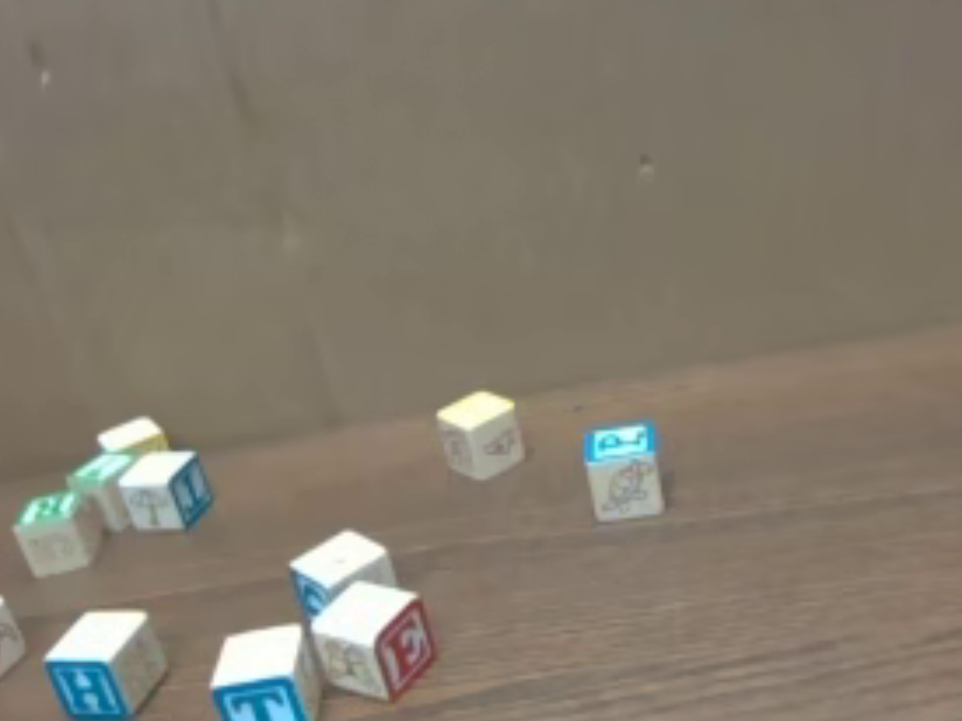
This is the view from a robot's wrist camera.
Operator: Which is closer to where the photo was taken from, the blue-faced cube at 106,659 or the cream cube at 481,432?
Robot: blue-faced cube
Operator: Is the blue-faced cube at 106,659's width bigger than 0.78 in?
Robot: Yes
